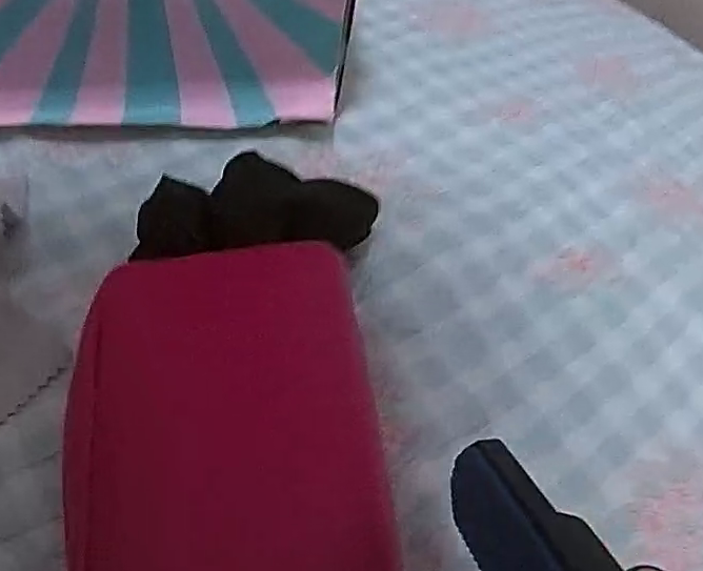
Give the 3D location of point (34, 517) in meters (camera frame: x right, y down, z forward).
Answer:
(-0.076, 0.059, 0.140)

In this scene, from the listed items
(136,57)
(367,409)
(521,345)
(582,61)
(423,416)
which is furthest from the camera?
(582,61)

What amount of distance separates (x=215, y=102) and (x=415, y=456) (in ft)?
0.51

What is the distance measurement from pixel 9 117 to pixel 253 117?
0.10 m

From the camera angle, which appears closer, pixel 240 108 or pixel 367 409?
pixel 367 409

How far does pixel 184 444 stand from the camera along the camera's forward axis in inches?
4.79

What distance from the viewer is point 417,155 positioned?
25.5 cm

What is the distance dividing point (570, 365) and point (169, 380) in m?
0.13

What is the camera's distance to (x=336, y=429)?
0.428 ft

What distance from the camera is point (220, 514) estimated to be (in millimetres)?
114

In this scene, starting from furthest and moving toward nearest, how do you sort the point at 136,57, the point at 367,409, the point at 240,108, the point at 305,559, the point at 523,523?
the point at 240,108, the point at 136,57, the point at 367,409, the point at 305,559, the point at 523,523

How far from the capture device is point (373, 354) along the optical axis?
187 millimetres

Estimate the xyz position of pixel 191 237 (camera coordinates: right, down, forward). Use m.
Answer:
(-0.045, -0.014, 0.176)

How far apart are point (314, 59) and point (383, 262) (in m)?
0.09

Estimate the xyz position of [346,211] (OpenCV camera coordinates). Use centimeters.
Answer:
(-0.1, -2.1, 19.0)

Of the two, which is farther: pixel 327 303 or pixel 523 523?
pixel 327 303

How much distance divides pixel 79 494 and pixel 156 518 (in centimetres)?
1.9

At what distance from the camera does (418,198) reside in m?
0.23

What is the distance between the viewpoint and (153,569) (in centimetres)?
10.5

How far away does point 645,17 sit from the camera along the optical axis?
1.437 ft

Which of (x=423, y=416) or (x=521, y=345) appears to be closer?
(x=423, y=416)

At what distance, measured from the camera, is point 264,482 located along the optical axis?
0.12m

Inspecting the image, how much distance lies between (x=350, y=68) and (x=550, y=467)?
0.20m
